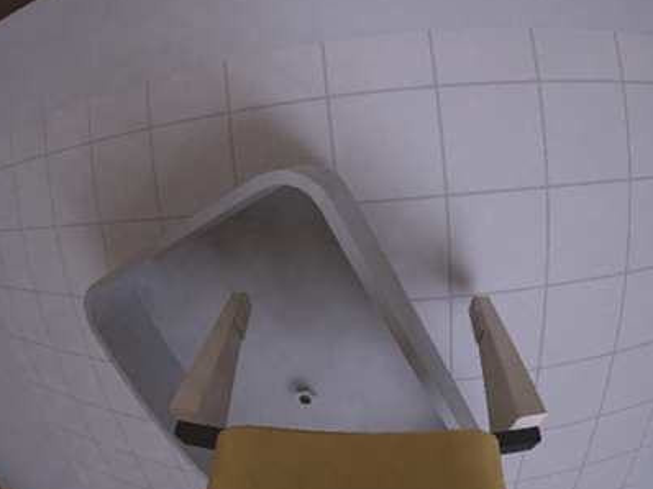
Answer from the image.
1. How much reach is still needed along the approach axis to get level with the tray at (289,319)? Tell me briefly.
0.5 cm in the pointing direction.
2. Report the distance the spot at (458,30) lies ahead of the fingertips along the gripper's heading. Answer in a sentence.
That'd be 5.9 cm.
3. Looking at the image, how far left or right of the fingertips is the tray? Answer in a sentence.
My estimate is 3.2 cm to the left.
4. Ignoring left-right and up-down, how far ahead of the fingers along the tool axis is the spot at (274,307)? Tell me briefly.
About 0.8 cm along the axis.
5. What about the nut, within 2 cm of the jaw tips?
No
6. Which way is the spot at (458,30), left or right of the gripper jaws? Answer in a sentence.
I'm going with right.
